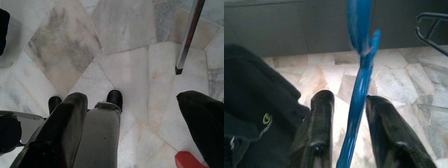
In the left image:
Query: So how far away from us is the marble floor at (119,59) in this picture?
Result: 62.0 centimeters
Query: So how far away from us is the point at (117,83) in this picture?
Result: 62.2 centimeters
Query: So how far away from us is the point at (183,89) in this picture?
Result: 59.8 centimeters
Query: So how far away from us is the point at (160,6) in this picture?
Result: 59.9 centimeters
Query: So how far away from us is the point at (163,51) in this picture?
Result: 60.3 centimeters
Query: So how far away from us is the point at (163,52) in this picture?
Result: 60.3 centimeters
Query: From the camera's point of view, is the point at (123,144) more than 100 centimeters away? Answer yes or no.
Result: no
